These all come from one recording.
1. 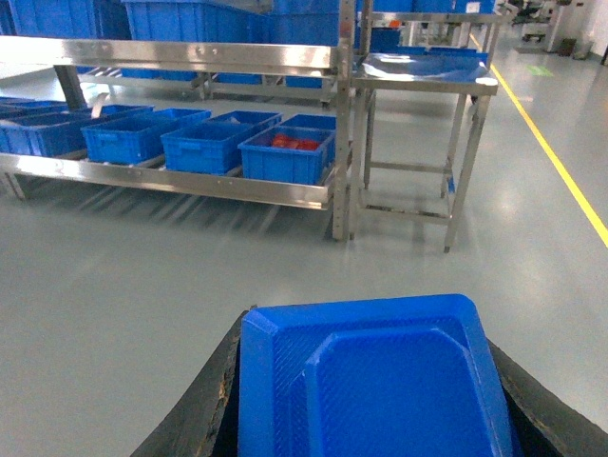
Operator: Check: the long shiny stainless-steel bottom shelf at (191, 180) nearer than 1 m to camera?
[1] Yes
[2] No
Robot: 2
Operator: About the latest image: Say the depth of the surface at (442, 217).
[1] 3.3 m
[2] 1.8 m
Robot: 2
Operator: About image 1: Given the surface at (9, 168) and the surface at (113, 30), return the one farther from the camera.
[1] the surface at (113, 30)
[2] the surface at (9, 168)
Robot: 2
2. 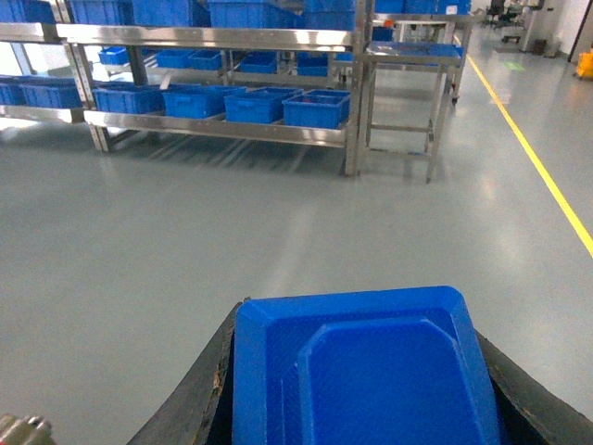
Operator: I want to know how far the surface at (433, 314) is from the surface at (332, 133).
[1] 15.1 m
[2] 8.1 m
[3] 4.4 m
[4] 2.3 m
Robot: 4
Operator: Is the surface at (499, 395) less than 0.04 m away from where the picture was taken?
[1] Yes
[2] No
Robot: 2
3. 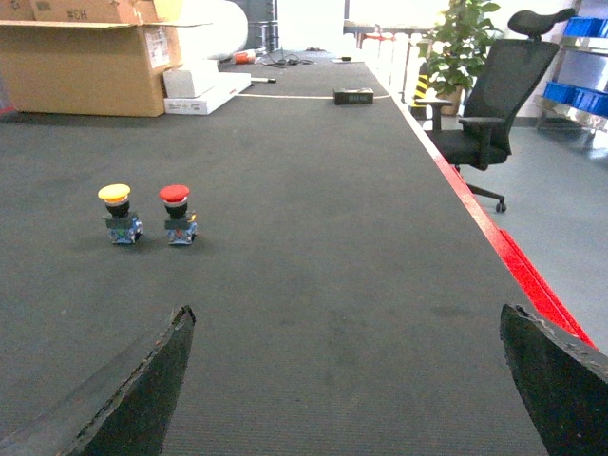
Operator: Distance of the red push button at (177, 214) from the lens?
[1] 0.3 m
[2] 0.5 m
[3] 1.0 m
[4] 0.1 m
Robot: 2
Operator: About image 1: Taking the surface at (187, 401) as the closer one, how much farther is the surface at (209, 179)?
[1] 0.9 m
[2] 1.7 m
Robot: 2
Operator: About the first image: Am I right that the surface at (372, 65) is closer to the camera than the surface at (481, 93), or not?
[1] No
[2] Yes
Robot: 1
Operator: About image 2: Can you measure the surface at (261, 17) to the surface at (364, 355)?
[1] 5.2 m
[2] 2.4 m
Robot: 2
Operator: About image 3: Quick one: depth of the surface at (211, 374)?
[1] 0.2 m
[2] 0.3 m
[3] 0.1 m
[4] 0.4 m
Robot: 4
